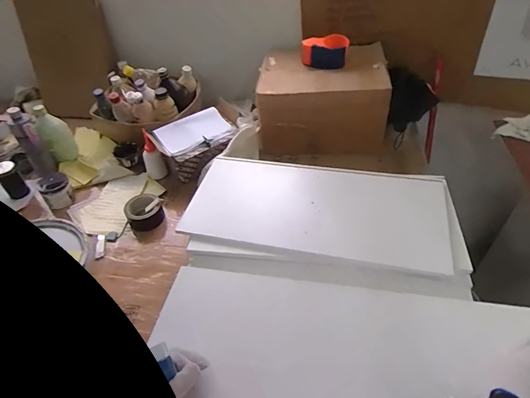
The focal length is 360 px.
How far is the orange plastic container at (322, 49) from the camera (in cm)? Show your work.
Edges: (301, 44), (349, 44)
Real size: about 14.5 cm
Size in the image = 349 - 301 = 48 px
Depth = focal length * real size / size in the image = 360 * 14.5 / 48 = 108.8 cm
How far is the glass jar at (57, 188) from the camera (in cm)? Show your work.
Edges: (49, 175), (63, 208)
Real size: about 10.8 cm
Size in the image = sqrt((63 - 49)^2 + (208 - 175)^2) = 36 px
Depth = focal length * real size / size in the image = 360 * 10.8 / 36 = 108.0 cm
